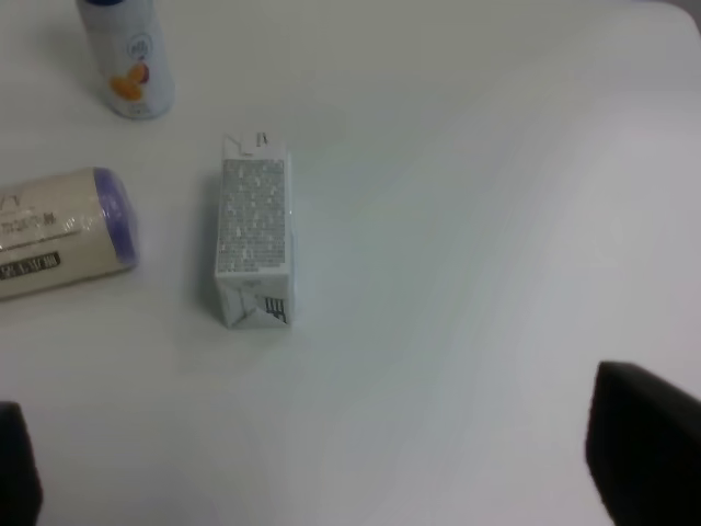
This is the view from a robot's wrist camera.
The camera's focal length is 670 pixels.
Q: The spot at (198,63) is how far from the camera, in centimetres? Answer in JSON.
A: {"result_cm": 54.9}
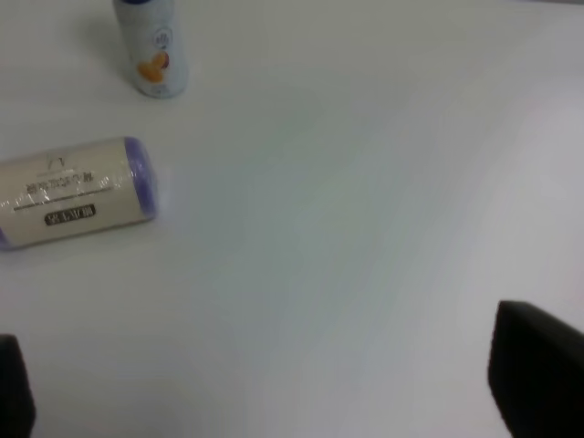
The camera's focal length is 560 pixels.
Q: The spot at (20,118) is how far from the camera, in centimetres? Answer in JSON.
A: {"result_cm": 49.7}
